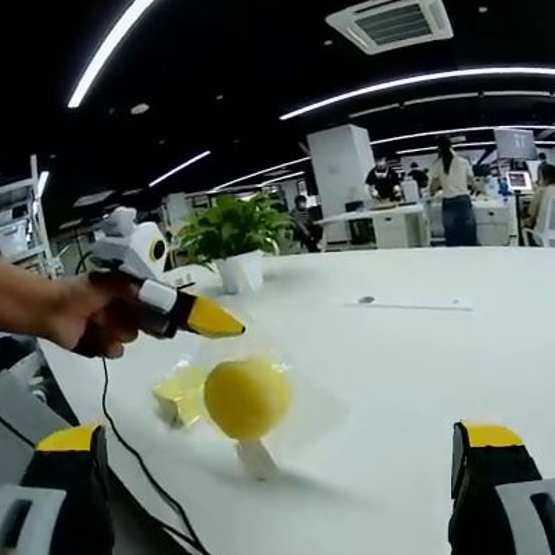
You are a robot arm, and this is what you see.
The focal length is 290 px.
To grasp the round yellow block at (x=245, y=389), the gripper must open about 70 mm.
